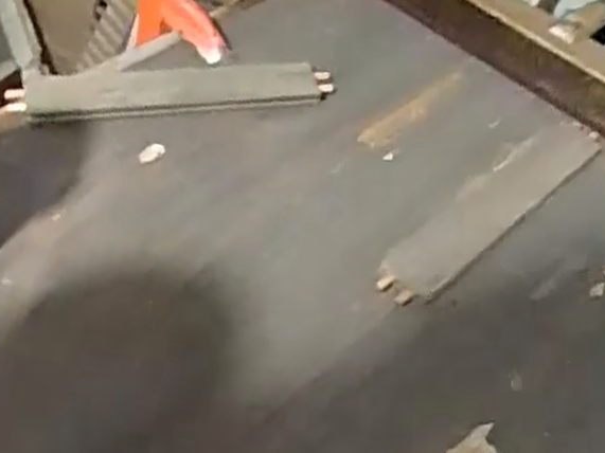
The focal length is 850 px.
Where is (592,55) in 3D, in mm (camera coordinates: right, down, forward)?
(319, -188, 922)

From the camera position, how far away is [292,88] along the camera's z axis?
2.714 ft

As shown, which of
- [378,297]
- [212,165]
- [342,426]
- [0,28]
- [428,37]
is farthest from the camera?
[0,28]

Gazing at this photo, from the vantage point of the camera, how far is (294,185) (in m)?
0.745

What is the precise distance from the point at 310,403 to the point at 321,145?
10.61 inches

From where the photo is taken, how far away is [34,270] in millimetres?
694

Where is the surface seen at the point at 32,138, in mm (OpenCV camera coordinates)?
(-249, -81, 787)

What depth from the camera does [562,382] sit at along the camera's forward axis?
666 millimetres

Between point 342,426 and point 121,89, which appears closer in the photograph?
point 342,426

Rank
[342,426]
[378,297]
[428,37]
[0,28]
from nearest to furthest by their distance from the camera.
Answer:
[342,426] < [378,297] < [428,37] < [0,28]

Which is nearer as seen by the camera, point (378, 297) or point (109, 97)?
point (378, 297)

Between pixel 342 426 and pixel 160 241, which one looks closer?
pixel 342 426

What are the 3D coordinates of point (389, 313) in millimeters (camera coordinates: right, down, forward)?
(71, 71, 686)

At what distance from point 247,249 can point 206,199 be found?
0.081 meters

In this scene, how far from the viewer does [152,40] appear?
88.9 centimetres

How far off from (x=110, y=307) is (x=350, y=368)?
19.4cm

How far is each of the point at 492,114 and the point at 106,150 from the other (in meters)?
0.373

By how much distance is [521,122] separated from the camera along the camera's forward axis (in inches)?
32.69

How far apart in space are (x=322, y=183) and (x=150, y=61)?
0.232 meters

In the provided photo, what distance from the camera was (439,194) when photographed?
0.774 meters

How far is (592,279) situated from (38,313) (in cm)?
46.8

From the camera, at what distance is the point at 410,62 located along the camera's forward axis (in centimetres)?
88.7

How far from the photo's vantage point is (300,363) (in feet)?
2.096
